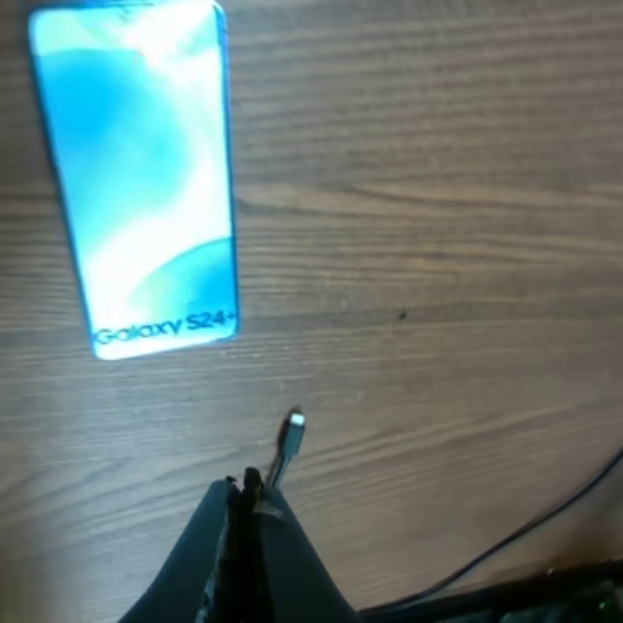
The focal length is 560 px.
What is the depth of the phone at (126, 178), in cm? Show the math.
Real size ≈ 7.6 cm
Edges: (56, 182), (232, 172)
Size in the image = √((232 - 56)² + (182 - 172)²) = 176 px
Distance = focal length × real size / size in the image = 560 × 7.6 / 176 = 24.2 cm
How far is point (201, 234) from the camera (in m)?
0.263
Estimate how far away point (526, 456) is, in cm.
42.5
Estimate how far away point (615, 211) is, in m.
0.334
